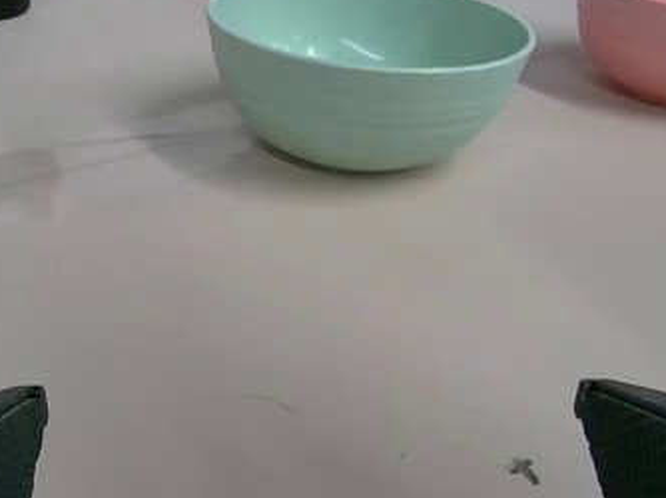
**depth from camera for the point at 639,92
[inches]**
17.9 in.

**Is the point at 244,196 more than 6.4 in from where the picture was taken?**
Yes.

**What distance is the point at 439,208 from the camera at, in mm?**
326 mm.

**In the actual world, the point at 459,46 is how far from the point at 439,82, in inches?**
3.6 in.

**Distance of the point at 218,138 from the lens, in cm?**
36.7 cm.

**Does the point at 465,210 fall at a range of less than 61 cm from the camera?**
Yes.

